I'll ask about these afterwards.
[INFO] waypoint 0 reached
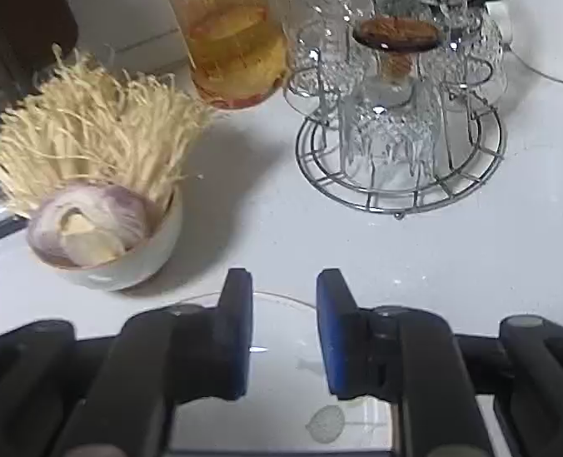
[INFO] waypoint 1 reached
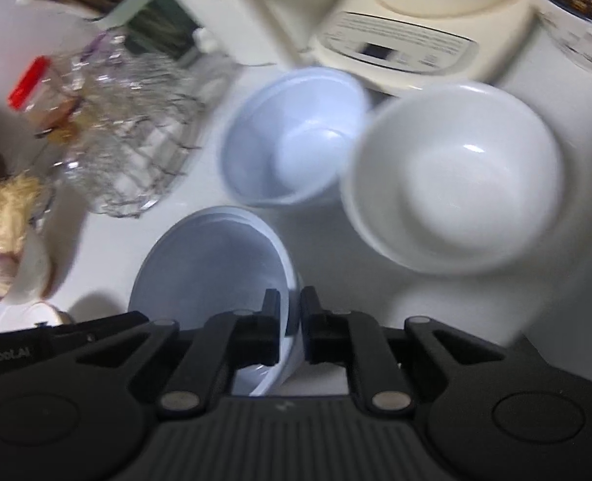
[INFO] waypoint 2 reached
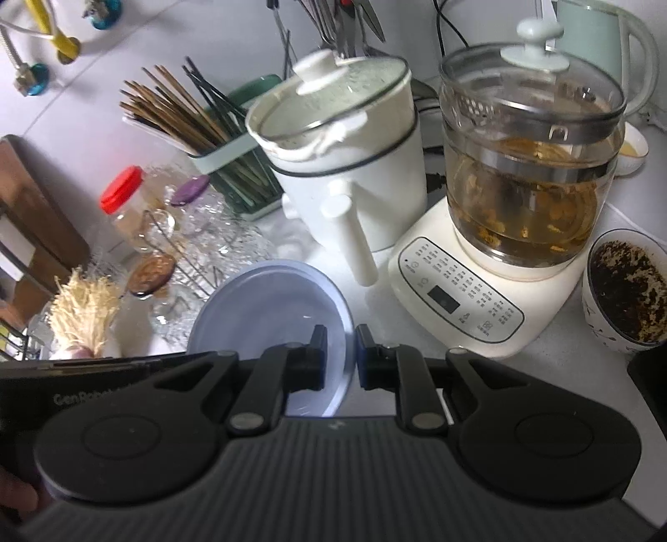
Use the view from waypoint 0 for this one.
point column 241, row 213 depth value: 49 cm.
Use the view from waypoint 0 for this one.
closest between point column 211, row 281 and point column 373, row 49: Point column 373, row 49.
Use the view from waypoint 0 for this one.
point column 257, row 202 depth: 49 cm.
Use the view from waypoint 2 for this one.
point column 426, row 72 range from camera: 51 cm.
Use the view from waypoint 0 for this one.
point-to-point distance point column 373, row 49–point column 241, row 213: 18 cm.
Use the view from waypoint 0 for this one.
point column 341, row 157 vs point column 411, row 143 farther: Point column 341, row 157.
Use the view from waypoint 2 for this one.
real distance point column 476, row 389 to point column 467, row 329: 20 cm.
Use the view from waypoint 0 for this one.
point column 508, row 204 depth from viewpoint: 43 cm.
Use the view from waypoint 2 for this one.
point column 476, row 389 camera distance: 6 cm.
